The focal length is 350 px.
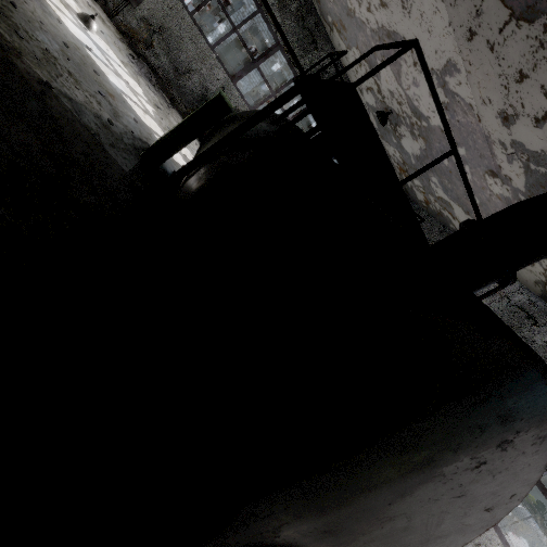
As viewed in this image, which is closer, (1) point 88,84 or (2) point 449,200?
(1) point 88,84

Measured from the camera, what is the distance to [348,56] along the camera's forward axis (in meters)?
13.1

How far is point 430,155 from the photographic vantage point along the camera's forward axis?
11.3 meters

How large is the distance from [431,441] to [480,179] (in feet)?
28.7

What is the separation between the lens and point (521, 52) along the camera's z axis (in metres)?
5.28

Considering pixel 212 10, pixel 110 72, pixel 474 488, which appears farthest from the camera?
pixel 212 10

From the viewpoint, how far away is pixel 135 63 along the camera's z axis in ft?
41.2

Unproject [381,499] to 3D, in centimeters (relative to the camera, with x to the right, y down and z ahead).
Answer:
(83, 173, 273)

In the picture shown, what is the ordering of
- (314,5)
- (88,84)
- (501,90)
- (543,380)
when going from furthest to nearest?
(314,5) → (88,84) → (501,90) → (543,380)

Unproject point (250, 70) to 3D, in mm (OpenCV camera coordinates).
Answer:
(-968, -8572, 14274)

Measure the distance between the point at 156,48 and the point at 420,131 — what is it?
421 inches

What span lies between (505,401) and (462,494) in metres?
1.10

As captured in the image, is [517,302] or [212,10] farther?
[212,10]

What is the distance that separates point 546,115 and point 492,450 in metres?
5.72

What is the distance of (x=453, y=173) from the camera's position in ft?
34.1

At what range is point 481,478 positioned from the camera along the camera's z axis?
2.71 metres

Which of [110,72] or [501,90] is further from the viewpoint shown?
[110,72]

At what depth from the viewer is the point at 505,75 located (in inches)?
232

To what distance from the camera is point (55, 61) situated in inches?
281

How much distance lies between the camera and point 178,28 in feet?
43.6

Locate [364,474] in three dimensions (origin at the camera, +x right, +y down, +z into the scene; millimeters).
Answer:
(649, 1429, 2527)

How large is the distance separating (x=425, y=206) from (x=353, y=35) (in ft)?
24.8

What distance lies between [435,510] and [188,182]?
15.4 ft
